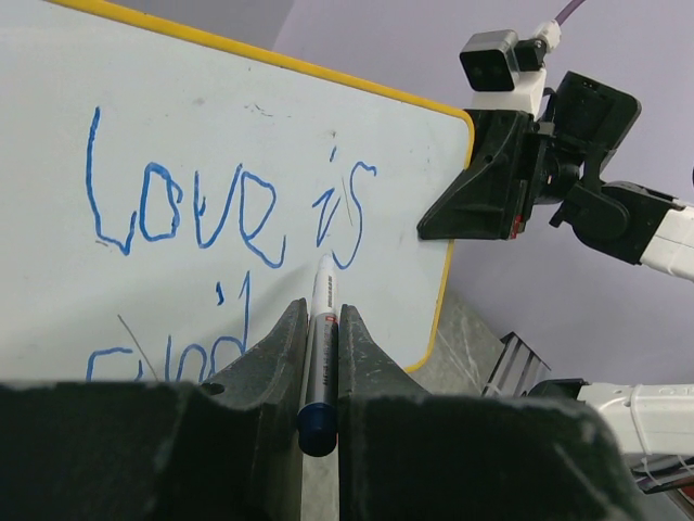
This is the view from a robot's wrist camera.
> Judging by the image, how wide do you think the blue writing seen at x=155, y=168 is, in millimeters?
Close to 16 mm.
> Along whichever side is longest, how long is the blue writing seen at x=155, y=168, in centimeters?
Maybe 3.4 cm.
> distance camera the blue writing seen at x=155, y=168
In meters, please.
Somewhere near 0.190 m.
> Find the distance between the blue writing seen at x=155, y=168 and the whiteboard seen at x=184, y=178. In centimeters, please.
They're about 1.4 cm apart.
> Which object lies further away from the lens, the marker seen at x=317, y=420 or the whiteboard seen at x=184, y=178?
I'd go with the whiteboard.
